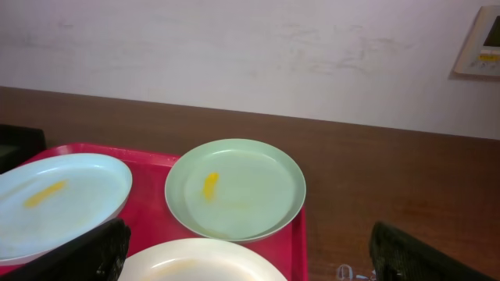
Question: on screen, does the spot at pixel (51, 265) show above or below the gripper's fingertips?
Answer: Below.

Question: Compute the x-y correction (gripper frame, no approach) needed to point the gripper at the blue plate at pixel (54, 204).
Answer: Left 9.8 inches, down 5.5 inches.

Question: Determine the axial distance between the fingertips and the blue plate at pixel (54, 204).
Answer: 7.3 inches.

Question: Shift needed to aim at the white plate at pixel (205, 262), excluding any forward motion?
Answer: Left 1.7 inches, down 5.7 inches.

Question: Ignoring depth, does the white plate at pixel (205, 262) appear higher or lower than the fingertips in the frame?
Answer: Lower.

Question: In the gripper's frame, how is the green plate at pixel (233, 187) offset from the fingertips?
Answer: Left 0.8 inches, down 5.5 inches, forward 9.0 inches.

